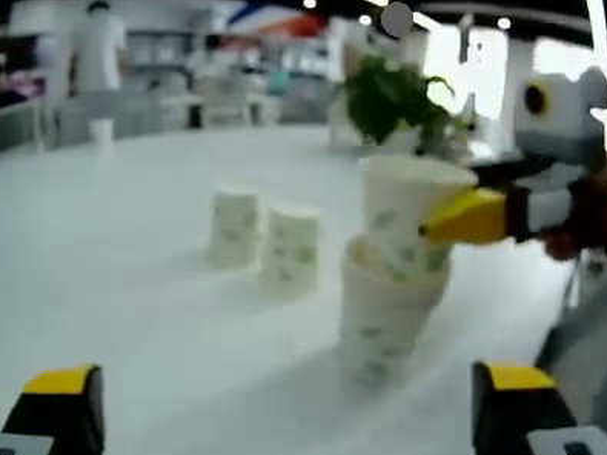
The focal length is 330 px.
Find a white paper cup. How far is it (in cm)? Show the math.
Position in the image: (234, 243)
Opposite edges: (231, 267), (239, 184)
Span in the image = √((239 - 231)² + (267 - 184)²) = 83 px
Physical span ≈ 9.2 cm
Depth = focal length × physical span / span in the image = 330 × 9.2 / 83 = 36.6 cm
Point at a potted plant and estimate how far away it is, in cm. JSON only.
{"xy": [388, 97], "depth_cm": 76.9}
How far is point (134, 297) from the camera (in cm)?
29.7
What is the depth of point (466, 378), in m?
0.219
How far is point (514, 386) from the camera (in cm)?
7.4
